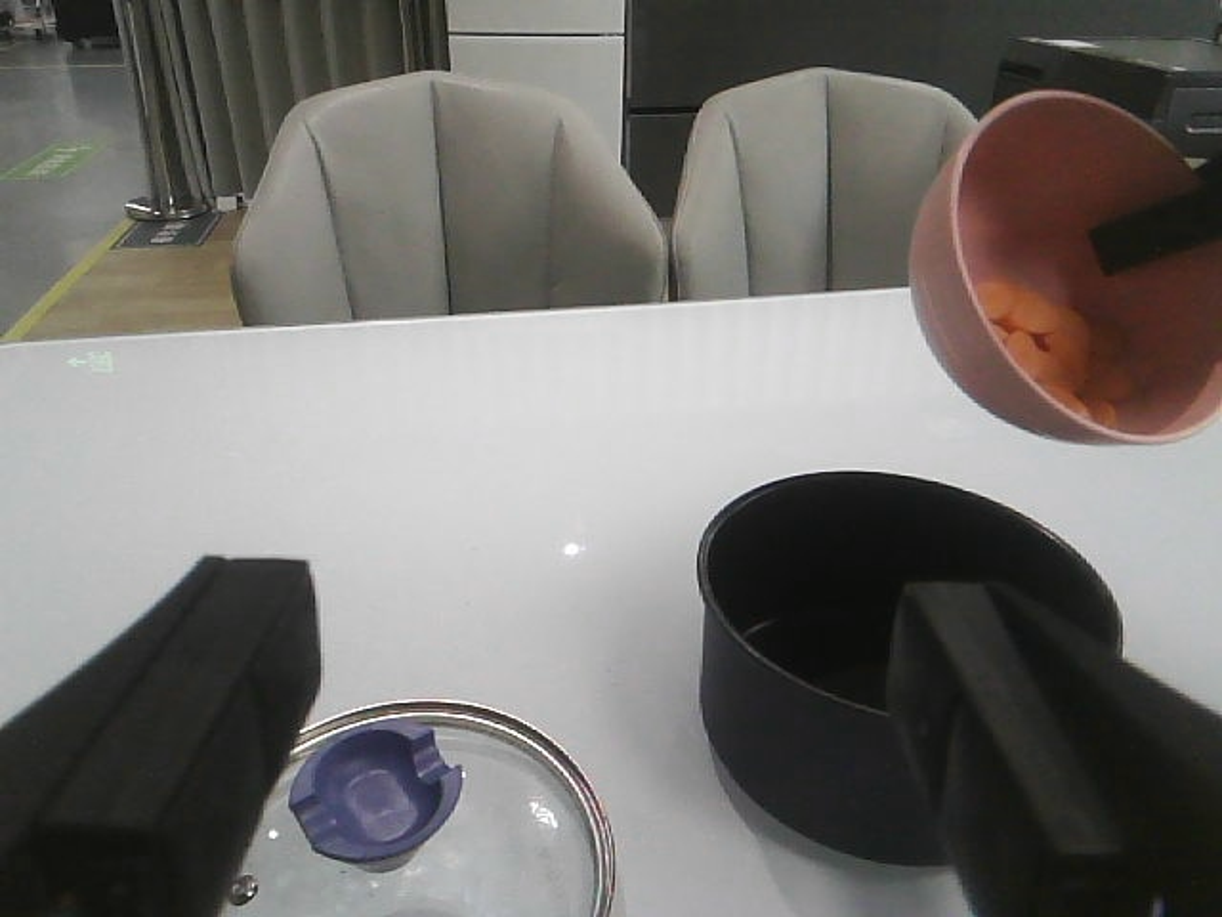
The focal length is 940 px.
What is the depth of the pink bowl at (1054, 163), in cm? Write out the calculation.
Actual size: about 13.2 cm
Edges: (1065, 92), (1065, 438)
Apparent size = 438 - 92 = 346 px
Distance = focal length * actual size / apparent size = 940 * 13.2 / 346 = 35.9 cm
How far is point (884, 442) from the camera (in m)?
0.684
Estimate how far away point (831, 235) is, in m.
1.218
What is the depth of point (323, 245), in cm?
104.6
